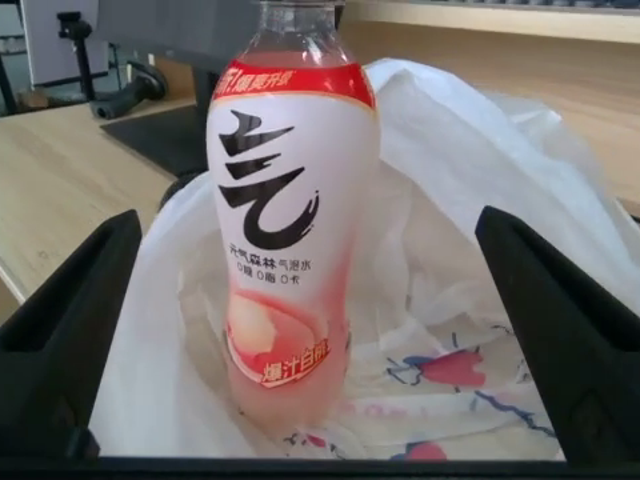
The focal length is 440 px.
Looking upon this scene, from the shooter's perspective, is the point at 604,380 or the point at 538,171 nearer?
the point at 604,380

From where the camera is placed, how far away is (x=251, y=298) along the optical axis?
170 mm

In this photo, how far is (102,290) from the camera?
87 mm

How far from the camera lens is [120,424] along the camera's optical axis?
17.0 cm

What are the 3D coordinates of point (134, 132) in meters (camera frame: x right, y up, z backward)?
(-0.245, 0.142, -0.554)

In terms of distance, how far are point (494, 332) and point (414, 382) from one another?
6.5 cm

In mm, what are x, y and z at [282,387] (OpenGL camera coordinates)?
(-16, -63, -186)

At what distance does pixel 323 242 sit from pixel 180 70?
0.688 metres

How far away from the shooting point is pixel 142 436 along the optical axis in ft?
0.558

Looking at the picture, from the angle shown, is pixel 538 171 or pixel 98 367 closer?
pixel 98 367

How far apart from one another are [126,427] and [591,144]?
481mm

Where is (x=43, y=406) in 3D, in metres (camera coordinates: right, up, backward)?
(-0.043, -0.026, -0.064)

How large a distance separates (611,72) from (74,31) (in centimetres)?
95.0

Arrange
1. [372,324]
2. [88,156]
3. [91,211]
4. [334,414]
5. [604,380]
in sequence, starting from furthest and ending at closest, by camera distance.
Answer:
[88,156] > [91,211] > [372,324] > [334,414] > [604,380]

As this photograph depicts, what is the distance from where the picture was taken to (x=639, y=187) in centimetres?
44.7

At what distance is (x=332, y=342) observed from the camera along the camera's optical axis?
7.48 inches

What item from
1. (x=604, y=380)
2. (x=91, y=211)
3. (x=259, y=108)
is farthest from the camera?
(x=91, y=211)

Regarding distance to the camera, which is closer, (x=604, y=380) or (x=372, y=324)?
(x=604, y=380)

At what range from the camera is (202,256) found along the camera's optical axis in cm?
26.5

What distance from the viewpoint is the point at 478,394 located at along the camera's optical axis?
9.38 inches

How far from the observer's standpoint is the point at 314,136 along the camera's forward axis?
131 mm

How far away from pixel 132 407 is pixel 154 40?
0.497 m

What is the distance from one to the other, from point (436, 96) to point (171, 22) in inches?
15.38
